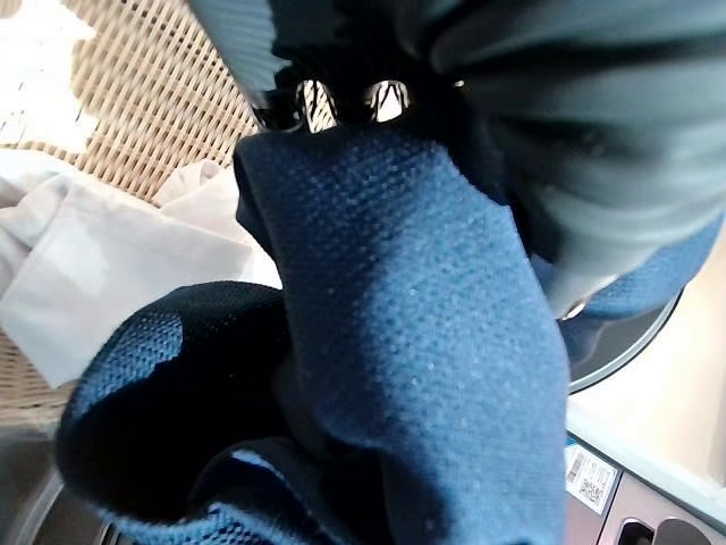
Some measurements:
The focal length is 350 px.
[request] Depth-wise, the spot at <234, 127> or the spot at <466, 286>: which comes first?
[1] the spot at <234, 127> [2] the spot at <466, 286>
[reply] [2]
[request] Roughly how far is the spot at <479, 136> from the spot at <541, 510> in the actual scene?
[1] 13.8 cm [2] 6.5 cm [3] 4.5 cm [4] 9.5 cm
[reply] [2]
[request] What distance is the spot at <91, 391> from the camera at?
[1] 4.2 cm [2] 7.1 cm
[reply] [2]
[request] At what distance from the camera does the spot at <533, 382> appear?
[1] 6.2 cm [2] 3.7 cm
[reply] [1]
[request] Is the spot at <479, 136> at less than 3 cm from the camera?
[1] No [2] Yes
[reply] [1]
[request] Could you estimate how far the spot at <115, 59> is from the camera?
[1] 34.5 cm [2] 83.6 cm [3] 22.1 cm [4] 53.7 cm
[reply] [3]
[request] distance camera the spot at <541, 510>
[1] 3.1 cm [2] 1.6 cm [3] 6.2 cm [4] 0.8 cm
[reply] [3]
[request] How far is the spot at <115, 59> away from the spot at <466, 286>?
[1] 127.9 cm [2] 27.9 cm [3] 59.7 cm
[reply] [2]
